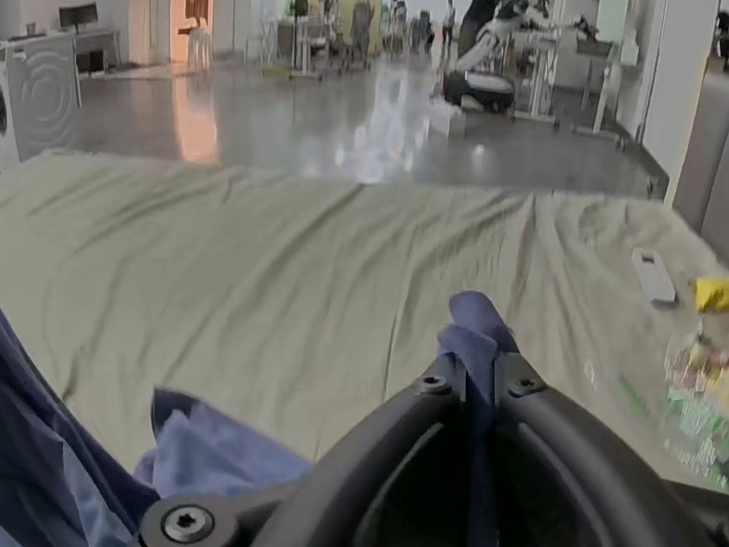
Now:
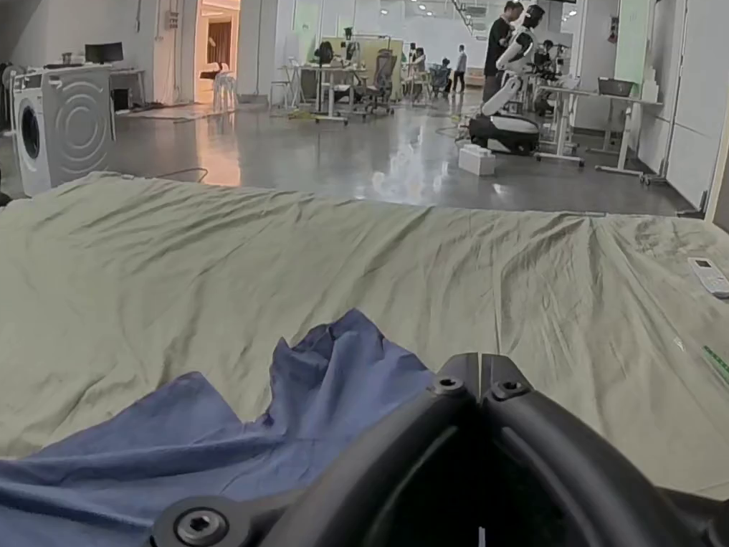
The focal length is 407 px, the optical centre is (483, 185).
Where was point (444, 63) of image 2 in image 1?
[423, 16]
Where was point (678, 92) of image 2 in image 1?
[658, 55]
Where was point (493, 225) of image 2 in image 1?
[424, 206]
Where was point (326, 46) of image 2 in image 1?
[302, 0]
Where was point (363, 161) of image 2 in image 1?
[340, 118]
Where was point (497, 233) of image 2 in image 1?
[425, 216]
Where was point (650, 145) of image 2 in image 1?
[628, 107]
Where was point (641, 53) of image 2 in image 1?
[623, 13]
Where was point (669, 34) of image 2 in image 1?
out of view
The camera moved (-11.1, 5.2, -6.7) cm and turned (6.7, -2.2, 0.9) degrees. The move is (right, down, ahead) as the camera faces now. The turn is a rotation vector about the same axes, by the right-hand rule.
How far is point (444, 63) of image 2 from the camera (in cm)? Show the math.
Match in image 1: (423, 16)
Lens distortion: too large to triangulate
Estimated depth ≈ 688.4 cm
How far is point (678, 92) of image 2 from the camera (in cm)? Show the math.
Match in image 1: (658, 55)
Lens distortion: too large to triangulate
Estimated depth ≈ 314.7 cm
